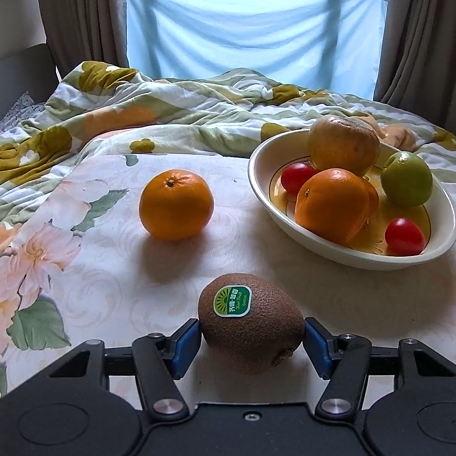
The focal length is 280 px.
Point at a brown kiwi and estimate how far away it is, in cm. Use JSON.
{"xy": [252, 342], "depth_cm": 12.4}
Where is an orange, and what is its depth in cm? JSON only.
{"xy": [176, 202], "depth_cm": 19.3}
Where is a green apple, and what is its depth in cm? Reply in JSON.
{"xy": [407, 182], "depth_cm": 22.5}
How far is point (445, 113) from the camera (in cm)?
102.8
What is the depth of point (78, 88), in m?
0.766
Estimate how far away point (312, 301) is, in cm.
18.9
